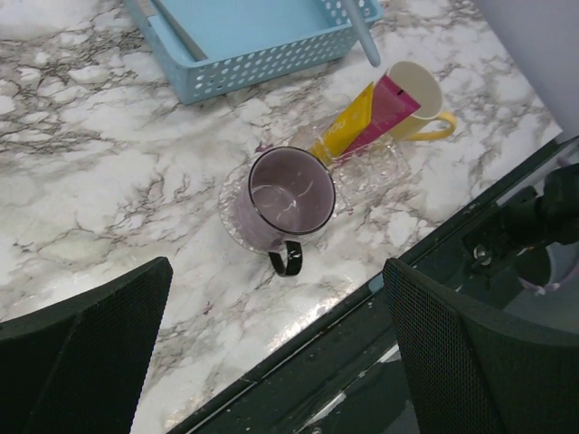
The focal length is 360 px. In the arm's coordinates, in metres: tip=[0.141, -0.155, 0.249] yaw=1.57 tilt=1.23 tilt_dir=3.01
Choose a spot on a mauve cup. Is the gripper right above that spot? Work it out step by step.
Mauve cup: at (286, 202)
Spot straight below the gripper: (204, 311)
Error right in the picture ~ 0.082 m
Error up in the picture ~ 0.125 m
Picture right, in the arm's axes = (cos(yaw), sin(yaw)) = (cos(1.57), sin(1.57)) = (0.001, 1.000)
Picture up, in the arm's axes = (-sin(yaw), cos(yaw)) = (-1.000, 0.001)
Move = error right * picture right + error up * picture up = 0.082 * (0.001, 1.000) + 0.125 * (-1.000, 0.001) = (-0.125, 0.082) m
Goal = tip + move = (0.141, -0.155) + (-0.125, 0.082) = (0.016, -0.073) m
Length of the move = sqrt((-0.125)**2 + 0.082**2) = 0.149 m
Lined up (within 0.02 m)? 0.149 >= 0.02, so no
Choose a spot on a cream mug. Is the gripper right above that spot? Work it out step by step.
Cream mug: at (412, 77)
Spot straight below the gripper: (204, 311)
Error right in the picture ~ 0.218 m
Error up in the picture ~ 0.280 m
Picture right, in the arm's axes = (cos(yaw), sin(yaw)) = (cos(1.57), sin(1.57)) = (0.001, 1.000)
Picture up, in the arm's axes = (-sin(yaw), cos(yaw)) = (-1.000, 0.001)
Move = error right * picture right + error up * picture up = 0.218 * (0.001, 1.000) + 0.280 * (-1.000, 0.001) = (-0.280, 0.218) m
Goal = tip + move = (0.141, -0.155) + (-0.280, 0.218) = (-0.139, 0.063) m
Length of the move = sqrt((-0.280)**2 + 0.218**2) = 0.355 m
Lined up (within 0.02 m)? 0.355 >= 0.02, so no
